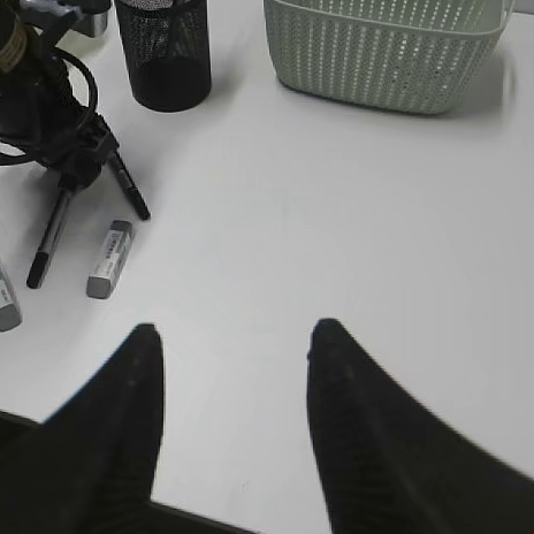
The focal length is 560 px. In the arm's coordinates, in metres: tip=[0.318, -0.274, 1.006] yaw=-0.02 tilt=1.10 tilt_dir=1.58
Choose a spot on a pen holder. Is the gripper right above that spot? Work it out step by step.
Pen holder: at (163, 53)
Spot straight below the gripper: below the image
Offset right in the image ≈ -0.064 m
Offset up in the image ≈ 0.365 m
Image right, in the arm's axes = (cos(yaw), sin(yaw)) = (cos(-0.02), sin(-0.02)) = (1.000, -0.020)
Image up, in the arm's axes = (-sin(yaw), cos(yaw)) = (0.020, 1.000)
Move = offset right × image right + offset up × image up = -0.064 × (1.000, -0.020) + 0.365 × (0.020, 1.000) = (-0.057, 0.366) m
Target = tip + move = (0.318, -0.274) + (-0.057, 0.366) = (0.261, 0.092) m
Distance to move = √((-0.057)² + 0.366²) = 0.370 m
Lined up (within 0.02 m)? 0.370 ≥ 0.02, so no
